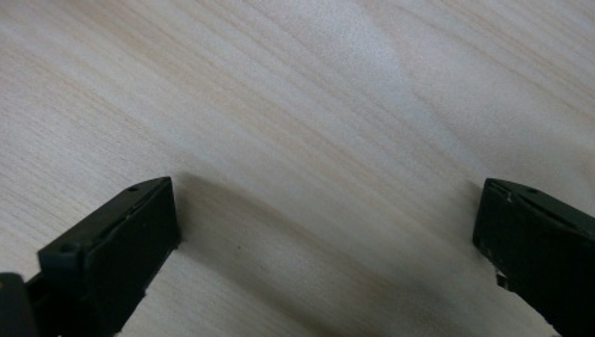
point 291,118 depth estimate = 9.3 centimeters
the table grain at pixel 295,141 camera depth = 9.4 centimeters
sensor-to-point 136,242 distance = 6.7 centimeters
camera-to-point 41,14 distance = 9.3 centimeters
estimated 3D distance, point 136,35 to the table grain at pixel 295,141 = 5.8 centimeters
point 320,291 camera range = 9.7 centimeters
direct distance point 291,118–point 218,86 = 2.4 centimeters
estimated 3D distance, point 320,291 to point 136,242 = 5.7 centimeters
